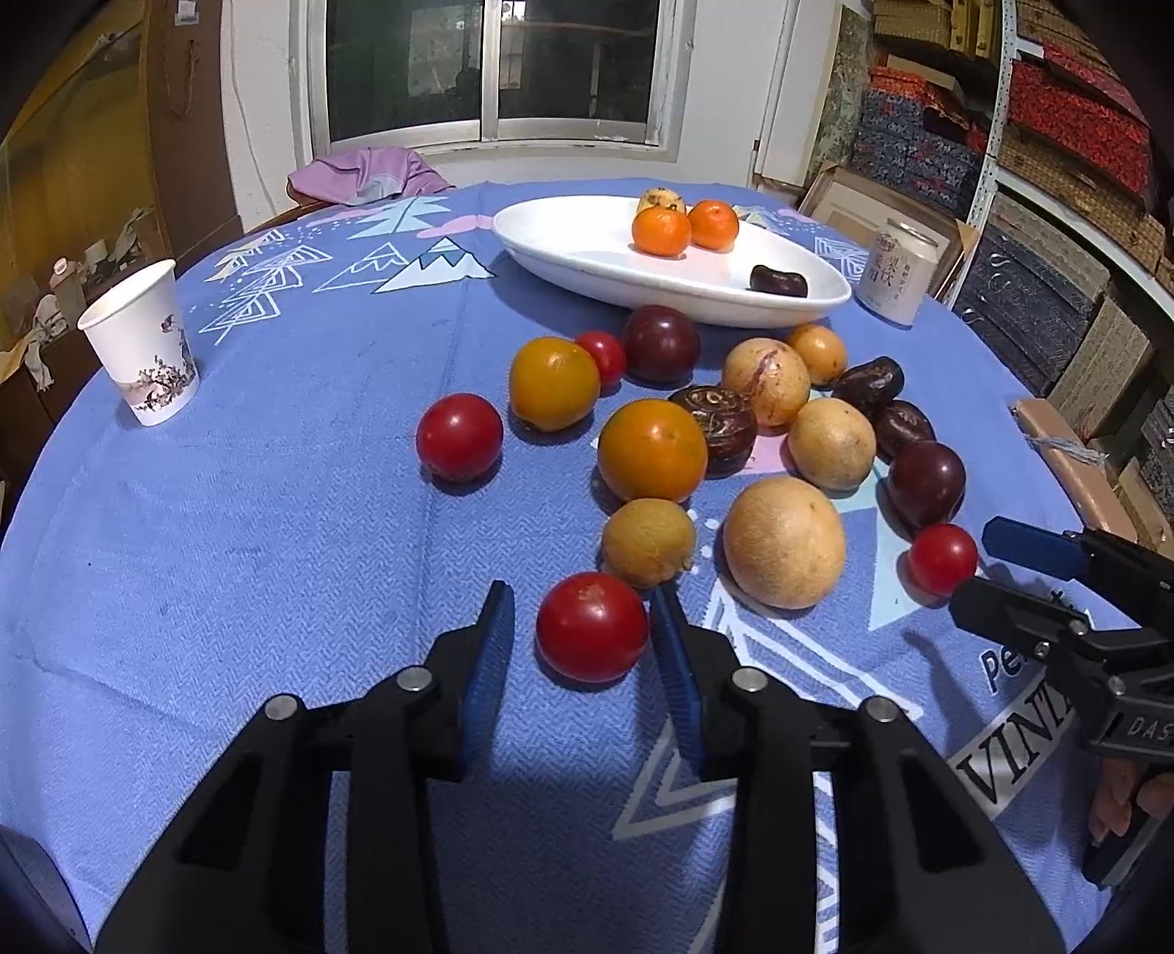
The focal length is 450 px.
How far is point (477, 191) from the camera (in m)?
0.445
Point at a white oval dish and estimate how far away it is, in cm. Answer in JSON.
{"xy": [572, 240], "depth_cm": 32.2}
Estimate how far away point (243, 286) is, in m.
0.302
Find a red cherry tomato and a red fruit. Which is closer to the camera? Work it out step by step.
Red cherry tomato: pixel (593, 621), depth: about 10.6 cm
Red fruit: pixel (601, 346), depth: about 19.5 cm
Comparison: 10.6 < 19.5
Closer: red cherry tomato
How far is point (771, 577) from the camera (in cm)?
12.7
